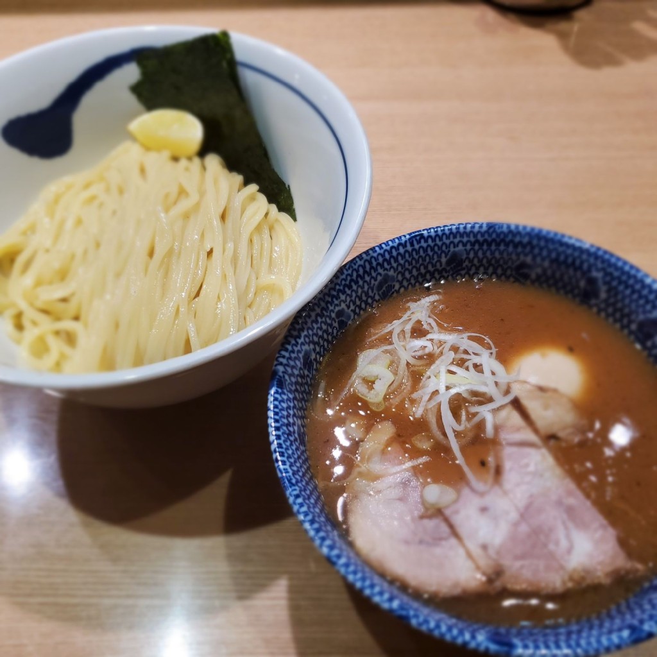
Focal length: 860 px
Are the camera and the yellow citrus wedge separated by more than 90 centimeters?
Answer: No.
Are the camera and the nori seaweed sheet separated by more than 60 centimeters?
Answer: No.
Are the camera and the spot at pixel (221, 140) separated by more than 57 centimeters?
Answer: No.
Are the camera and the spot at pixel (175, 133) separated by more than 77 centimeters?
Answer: No.
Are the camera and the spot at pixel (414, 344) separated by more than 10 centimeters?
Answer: Yes.
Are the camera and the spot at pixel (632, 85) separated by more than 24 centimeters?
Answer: Yes.
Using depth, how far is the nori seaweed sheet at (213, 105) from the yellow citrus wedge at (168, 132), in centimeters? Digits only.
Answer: 2.5
